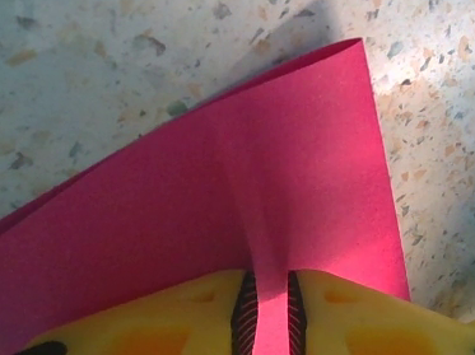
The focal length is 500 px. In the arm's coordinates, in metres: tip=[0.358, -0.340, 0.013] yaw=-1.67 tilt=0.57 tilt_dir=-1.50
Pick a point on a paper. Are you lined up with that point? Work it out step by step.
Paper: pixel (266, 181)
Going straight down, the gripper lands at: (268, 291)
Offset right in the image ≈ -0.001 m
Offset up in the image ≈ 0.024 m
Image right, in the arm's axes = (cos(yaw), sin(yaw)) = (cos(-1.67), sin(-1.67)) = (-0.099, -0.995)
Image up, in the arm's axes = (-sin(yaw), cos(yaw)) = (0.995, -0.099)
Move = offset right * image right + offset up * image up = -0.001 * (-0.099, -0.995) + 0.024 * (0.995, -0.099) = (0.024, -0.001) m
Goal = tip + move = (0.358, -0.340) + (0.024, -0.001) = (0.382, -0.341) m
Distance to move = sqrt(0.024^2 + (-0.001)^2) = 0.024 m
Lined up (within 0.02 m)? 0.024 >= 0.02, so no
